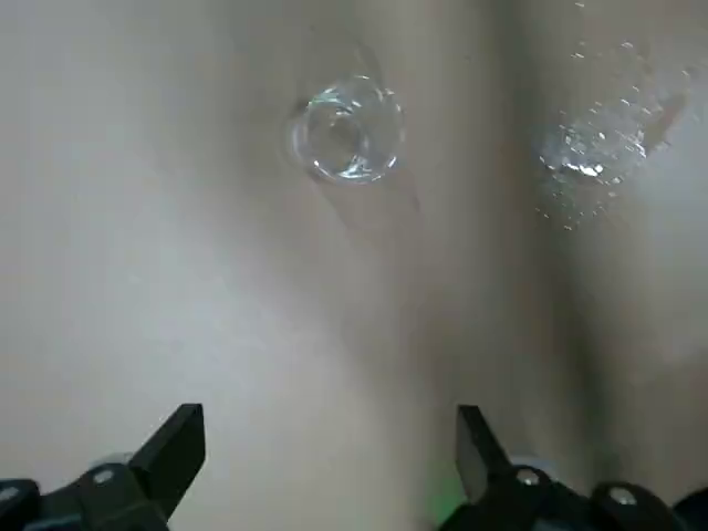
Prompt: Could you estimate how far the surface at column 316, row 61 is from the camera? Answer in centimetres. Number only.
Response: 46.8

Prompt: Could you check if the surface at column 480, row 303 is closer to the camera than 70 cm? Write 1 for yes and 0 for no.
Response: 1

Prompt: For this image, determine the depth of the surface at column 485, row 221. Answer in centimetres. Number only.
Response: 56.6

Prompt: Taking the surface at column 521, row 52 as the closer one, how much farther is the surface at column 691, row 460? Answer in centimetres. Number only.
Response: 25.3

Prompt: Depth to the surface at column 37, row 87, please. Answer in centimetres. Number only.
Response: 40.6

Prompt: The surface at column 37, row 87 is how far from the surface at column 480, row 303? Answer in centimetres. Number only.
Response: 55.6

